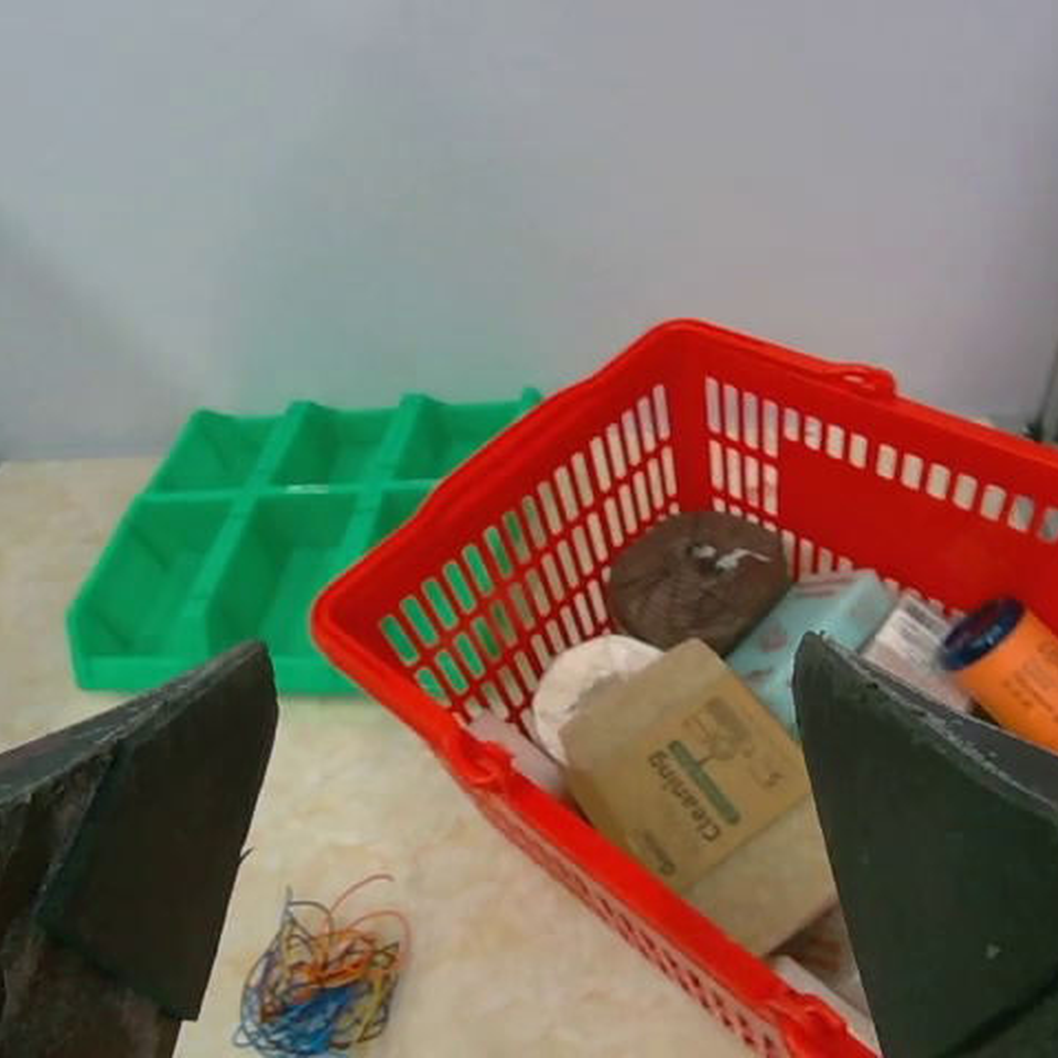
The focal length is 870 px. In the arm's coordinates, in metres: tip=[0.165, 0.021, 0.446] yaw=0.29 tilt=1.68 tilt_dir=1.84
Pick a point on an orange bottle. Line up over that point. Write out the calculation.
Orange bottle: pixel (1054, 695)
Spot straight below the gripper: below the image
Error right in the image ≈ 0.224 m
Error up in the image ≈ 0.178 m
Image right, in the arm's axes = (cos(yaw), sin(yaw)) = (cos(0.29), sin(0.29)) = (0.958, 0.286)
Image up, in the arm's axes = (-sin(yaw), cos(yaw)) = (-0.286, 0.958)
Move = error right × image right + error up × image up = 0.224 × (0.958, 0.286) + 0.178 × (-0.286, 0.958) = (0.164, 0.235) m
New position = tip + move = (0.165, 0.021) + (0.164, 0.235) = (0.329, 0.256) m
Distance to move = √(0.164² + 0.235²) = 0.287 m
Already lined up (within 0.02 m)? 0.287 ≥ 0.02, so no
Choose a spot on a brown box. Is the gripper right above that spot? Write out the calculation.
Brown box: pixel (691, 761)
Spot straight below the gripper: below the image
Error right in the image ≈ 0.028 m
Error up in the image ≈ 0.146 m
Image right, in the arm's axes = (cos(yaw), sin(yaw)) = (cos(0.29), sin(0.29)) = (0.958, 0.286)
Image up, in the arm's axes = (-sin(yaw), cos(yaw)) = (-0.286, 0.958)
Move = error right × image right + error up × image up = 0.028 × (0.958, 0.286) + 0.146 × (-0.286, 0.958) = (-0.015, 0.148) m
New position = tip + move = (0.165, 0.021) + (-0.015, 0.148) = (0.150, 0.169) m
Distance to move = √((-0.015)² + 0.148²) = 0.149 m
Lined up (within 0.02 m)? 0.149 ≥ 0.02, so no
